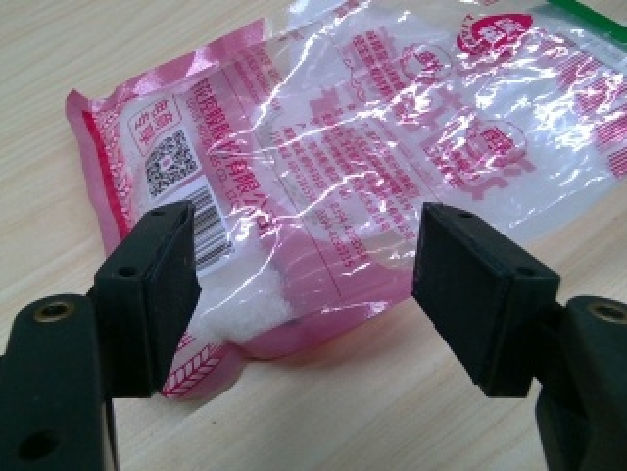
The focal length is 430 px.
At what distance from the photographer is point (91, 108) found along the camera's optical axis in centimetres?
20.0

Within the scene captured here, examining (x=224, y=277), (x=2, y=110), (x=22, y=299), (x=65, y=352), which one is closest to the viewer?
(x=65, y=352)

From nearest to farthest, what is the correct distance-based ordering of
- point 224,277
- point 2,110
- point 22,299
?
point 224,277, point 22,299, point 2,110

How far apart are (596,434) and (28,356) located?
0.256 feet

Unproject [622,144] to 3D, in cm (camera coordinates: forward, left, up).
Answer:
(14.2, -9.8, 2.9)

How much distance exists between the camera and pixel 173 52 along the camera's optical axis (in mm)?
235

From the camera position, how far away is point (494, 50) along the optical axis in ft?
0.55

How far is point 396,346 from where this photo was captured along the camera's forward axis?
5.76 inches

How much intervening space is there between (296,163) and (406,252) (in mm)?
49

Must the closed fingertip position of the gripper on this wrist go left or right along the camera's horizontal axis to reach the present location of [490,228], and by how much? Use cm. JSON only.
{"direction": "right", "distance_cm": 3.7}

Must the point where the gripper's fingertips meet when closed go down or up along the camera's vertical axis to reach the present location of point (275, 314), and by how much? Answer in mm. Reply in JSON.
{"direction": "down", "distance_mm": 23}

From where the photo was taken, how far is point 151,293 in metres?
0.07

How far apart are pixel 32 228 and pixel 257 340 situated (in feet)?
0.40

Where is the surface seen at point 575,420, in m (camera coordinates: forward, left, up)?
(0.068, -0.040, -0.028)

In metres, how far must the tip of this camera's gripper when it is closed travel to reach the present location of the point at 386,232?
0.04

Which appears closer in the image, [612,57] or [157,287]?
[157,287]

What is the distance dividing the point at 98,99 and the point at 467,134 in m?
0.18

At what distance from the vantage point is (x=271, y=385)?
14.2 centimetres

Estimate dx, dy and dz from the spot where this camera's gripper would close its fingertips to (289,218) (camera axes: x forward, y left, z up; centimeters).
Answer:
(3.0, 0.9, 0.8)

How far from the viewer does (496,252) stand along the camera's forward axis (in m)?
0.08

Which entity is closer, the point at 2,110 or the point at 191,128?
the point at 191,128

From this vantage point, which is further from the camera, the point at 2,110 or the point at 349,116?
the point at 2,110

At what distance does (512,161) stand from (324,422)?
10.7 cm

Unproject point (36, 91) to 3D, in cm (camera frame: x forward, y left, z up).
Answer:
(22.8, 15.7, 8.2)

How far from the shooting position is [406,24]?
0.561 ft

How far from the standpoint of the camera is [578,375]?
0.07 metres

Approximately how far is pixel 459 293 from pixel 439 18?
0.13m
